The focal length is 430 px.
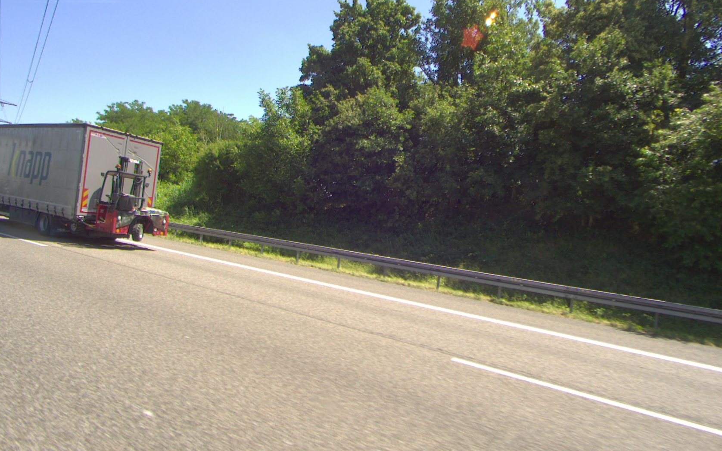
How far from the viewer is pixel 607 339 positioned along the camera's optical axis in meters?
8.68

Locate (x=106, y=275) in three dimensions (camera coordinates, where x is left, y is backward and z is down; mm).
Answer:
(5119, -8580, 976)

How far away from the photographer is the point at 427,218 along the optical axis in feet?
70.1

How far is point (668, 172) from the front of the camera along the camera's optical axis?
45.6 ft

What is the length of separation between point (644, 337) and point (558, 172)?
8.15 m

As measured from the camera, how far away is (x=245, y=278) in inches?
417

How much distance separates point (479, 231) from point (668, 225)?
687 cm

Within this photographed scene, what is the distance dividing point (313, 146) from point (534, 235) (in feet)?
38.4

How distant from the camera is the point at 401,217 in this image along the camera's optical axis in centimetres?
2134

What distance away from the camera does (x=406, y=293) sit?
1178 centimetres

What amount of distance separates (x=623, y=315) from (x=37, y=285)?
14.4 metres

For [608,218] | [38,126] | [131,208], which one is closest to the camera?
[131,208]

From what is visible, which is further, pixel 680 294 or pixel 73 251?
pixel 680 294

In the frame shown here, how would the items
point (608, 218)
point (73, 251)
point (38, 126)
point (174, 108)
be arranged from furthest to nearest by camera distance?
1. point (174, 108)
2. point (608, 218)
3. point (38, 126)
4. point (73, 251)

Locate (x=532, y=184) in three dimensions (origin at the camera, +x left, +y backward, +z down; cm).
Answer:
(-837, -2069, -190)

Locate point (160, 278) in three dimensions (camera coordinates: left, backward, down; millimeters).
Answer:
(4263, -9041, 1082)

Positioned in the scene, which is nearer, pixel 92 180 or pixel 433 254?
pixel 92 180

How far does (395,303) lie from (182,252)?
28.7 ft

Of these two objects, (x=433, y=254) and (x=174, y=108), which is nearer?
(x=433, y=254)

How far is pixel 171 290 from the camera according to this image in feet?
25.7

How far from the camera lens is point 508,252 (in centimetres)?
1748

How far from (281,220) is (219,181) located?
6169 mm

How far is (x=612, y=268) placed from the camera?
14.9 m
